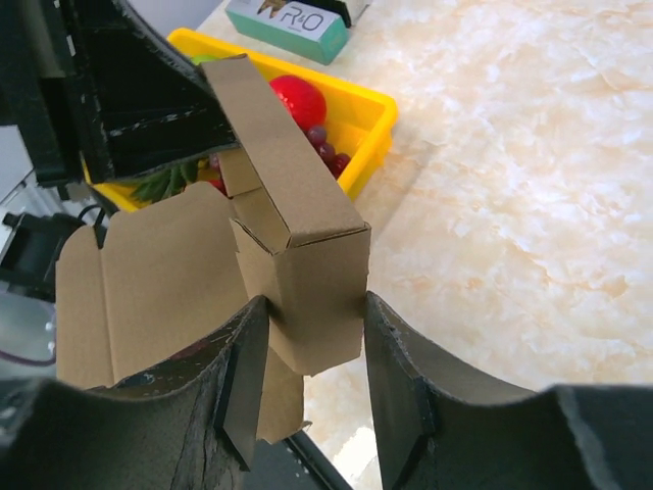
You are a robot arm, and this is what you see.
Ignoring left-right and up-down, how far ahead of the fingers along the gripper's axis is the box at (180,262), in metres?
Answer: Around 0.051 m forward.
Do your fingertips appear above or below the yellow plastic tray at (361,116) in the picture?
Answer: In the picture, the fingertips are below the yellow plastic tray at (361,116).
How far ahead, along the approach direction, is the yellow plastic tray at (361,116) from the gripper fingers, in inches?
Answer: Something like 12.4 in.
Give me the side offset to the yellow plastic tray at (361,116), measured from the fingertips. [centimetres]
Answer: About 4.4 cm to the right, I think.
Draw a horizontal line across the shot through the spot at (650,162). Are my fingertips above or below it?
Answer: The fingertips appear below the spot at (650,162) in the shot.
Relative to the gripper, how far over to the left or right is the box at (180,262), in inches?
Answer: 2.9 in to the left or so.
